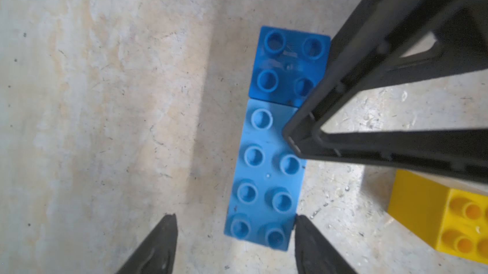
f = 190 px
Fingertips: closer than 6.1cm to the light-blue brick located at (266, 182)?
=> Yes.
